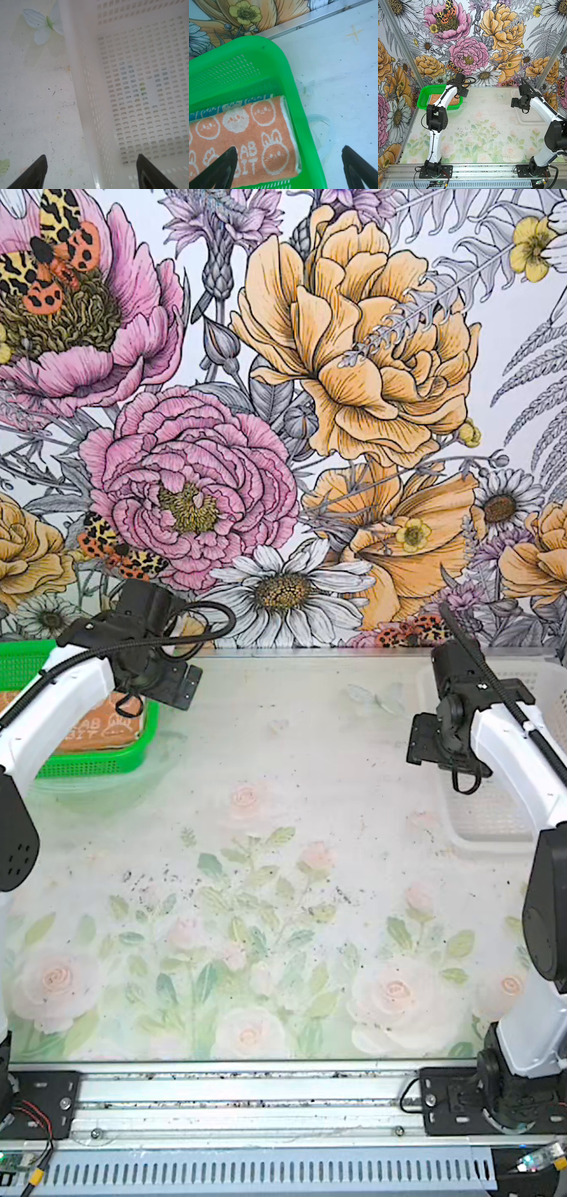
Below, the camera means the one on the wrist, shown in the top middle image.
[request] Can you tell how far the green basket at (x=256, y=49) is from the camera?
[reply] 15.7 cm.
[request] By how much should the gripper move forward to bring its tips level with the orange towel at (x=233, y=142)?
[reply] 7.9 cm.
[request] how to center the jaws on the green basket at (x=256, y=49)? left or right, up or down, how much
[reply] Left: 4.7 cm / up: 6.9 cm.
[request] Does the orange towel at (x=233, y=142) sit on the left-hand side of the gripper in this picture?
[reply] Yes.
